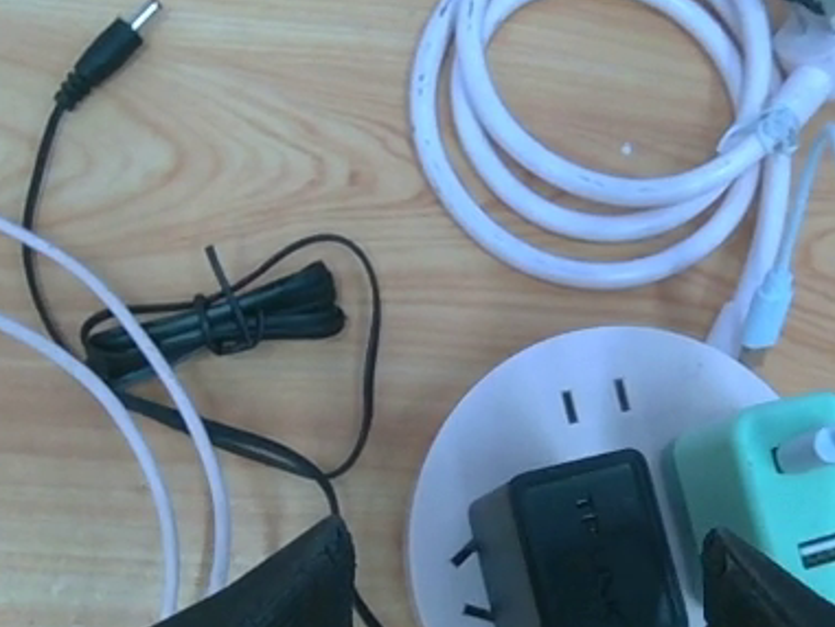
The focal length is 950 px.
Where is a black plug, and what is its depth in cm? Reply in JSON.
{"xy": [112, 47], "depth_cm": 23.5}
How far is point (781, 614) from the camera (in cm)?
10.5
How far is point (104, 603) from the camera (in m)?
0.220
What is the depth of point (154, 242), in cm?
23.6
